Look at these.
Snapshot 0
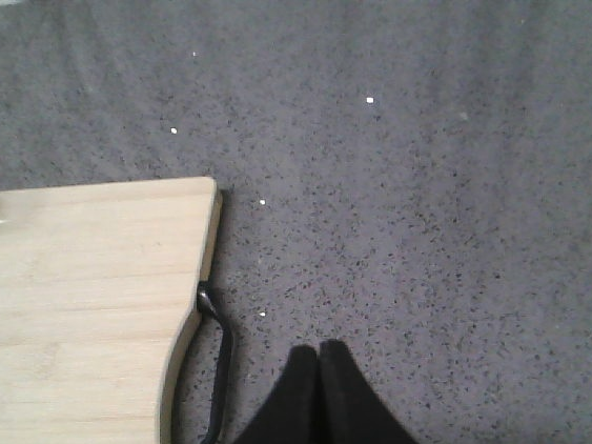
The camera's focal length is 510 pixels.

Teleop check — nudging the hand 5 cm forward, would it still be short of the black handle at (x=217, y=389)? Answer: Yes.
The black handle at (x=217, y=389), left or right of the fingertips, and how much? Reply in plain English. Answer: In the left-right direction, the black handle at (x=217, y=389) is displaced from the claw by 5.0 cm to the left.
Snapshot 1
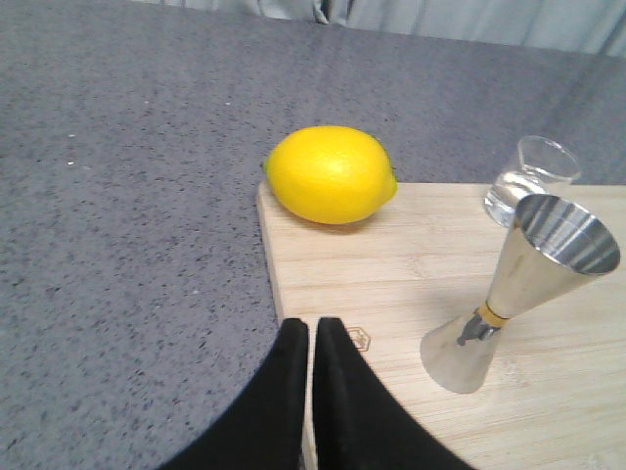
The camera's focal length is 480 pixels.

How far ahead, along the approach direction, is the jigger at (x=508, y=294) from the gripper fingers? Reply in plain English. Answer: Along the tool axis, the jigger at (x=508, y=294) sits beyond the tool tip by 9.9 cm.
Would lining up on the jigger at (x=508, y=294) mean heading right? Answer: Yes.
